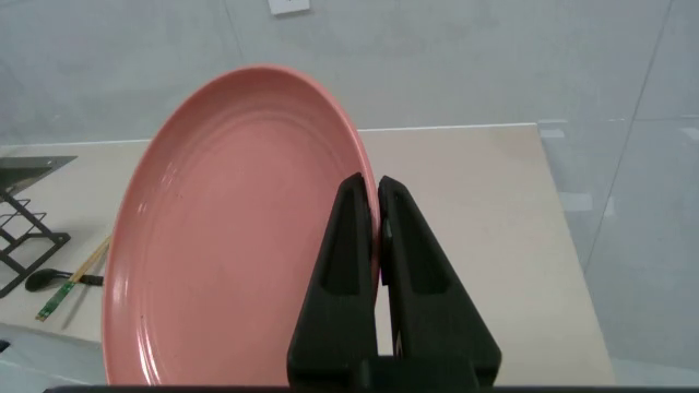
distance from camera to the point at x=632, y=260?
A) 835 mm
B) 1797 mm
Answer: A
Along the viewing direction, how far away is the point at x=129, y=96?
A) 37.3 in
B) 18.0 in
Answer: A
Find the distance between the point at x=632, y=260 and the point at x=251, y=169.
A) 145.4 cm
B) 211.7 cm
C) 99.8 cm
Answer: C
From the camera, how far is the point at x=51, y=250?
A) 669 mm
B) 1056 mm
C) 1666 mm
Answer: A
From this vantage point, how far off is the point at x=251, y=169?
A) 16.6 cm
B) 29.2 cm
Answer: A
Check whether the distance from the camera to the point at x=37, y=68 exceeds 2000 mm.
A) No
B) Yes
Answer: A
